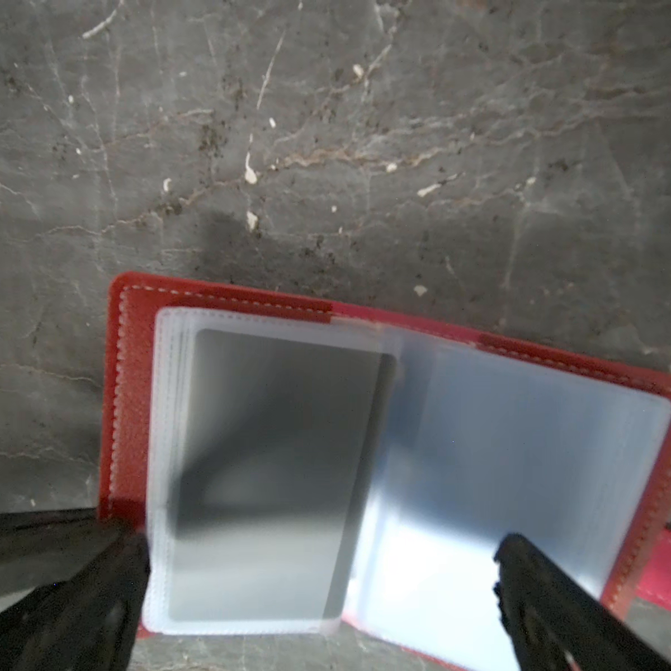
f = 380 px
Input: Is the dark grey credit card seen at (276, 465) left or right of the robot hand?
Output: The dark grey credit card seen at (276, 465)? left.
